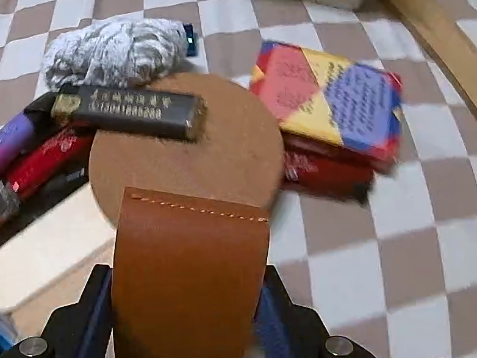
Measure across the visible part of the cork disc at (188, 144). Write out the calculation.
Actual size ≈ 9.5 cm
Edge pixels: (90, 154), (280, 135)
Size in pixels = √((280 - 90)² + (154 - 135)²) = 191 px
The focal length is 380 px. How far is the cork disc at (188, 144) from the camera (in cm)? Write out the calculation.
Depth = focal length · actual size / size in pixels = 380 · 9.5 / 191 = 18.9 cm
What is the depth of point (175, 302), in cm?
10.2
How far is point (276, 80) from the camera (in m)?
0.20
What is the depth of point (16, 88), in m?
0.23
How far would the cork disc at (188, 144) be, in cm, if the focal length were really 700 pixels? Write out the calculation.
Depth = focal length · actual size / size in pixels = 700 · 9.5 / 191 = 34.8 cm
